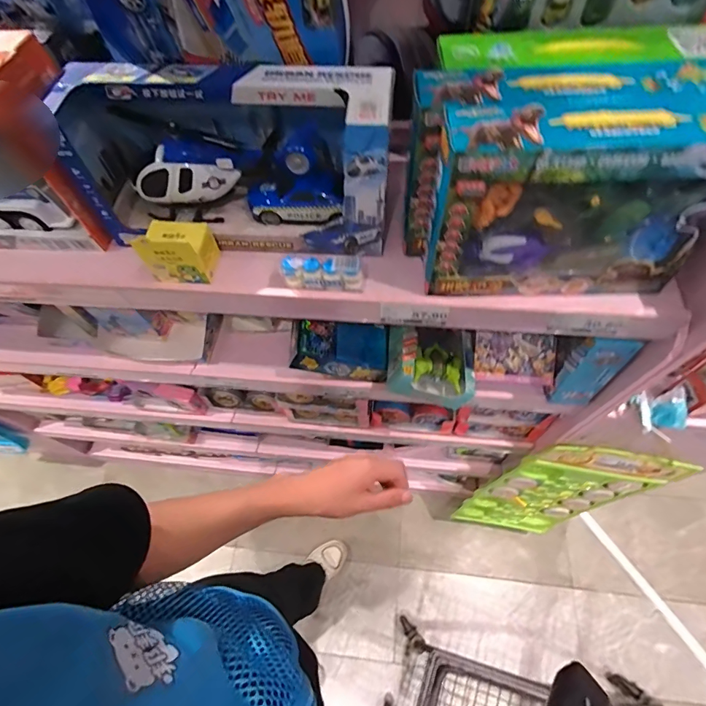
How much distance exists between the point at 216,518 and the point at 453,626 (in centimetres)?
126.0

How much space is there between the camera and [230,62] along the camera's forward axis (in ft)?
1.590

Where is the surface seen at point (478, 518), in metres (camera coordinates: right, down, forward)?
(0.426, 0.559, 1.374)

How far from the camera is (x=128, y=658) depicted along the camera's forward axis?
0.269m

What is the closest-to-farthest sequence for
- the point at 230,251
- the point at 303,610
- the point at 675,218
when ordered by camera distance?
the point at 675,218 < the point at 230,251 < the point at 303,610

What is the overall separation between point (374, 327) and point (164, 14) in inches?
20.64

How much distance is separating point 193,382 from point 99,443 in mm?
1030

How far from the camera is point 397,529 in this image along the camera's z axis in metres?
1.528

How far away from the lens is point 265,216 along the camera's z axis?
56.2 cm

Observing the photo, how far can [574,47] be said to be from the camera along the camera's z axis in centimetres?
45.4

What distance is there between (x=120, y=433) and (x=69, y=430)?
0.731ft

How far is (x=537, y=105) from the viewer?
0.381 metres

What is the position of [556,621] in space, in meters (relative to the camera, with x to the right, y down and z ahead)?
(0.681, 0.895, 1.355)

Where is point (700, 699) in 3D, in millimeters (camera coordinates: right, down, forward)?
(1064, 1059, 1242)

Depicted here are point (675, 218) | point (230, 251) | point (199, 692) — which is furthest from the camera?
point (230, 251)

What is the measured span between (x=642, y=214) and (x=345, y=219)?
0.325 meters

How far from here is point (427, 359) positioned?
71.7 centimetres

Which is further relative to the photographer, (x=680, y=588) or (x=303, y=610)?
(x=680, y=588)

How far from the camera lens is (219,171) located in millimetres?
530

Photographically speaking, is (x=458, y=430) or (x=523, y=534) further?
(x=523, y=534)

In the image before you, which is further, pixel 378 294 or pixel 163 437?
pixel 163 437

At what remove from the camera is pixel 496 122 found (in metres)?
0.370

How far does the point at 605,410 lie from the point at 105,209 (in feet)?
2.796
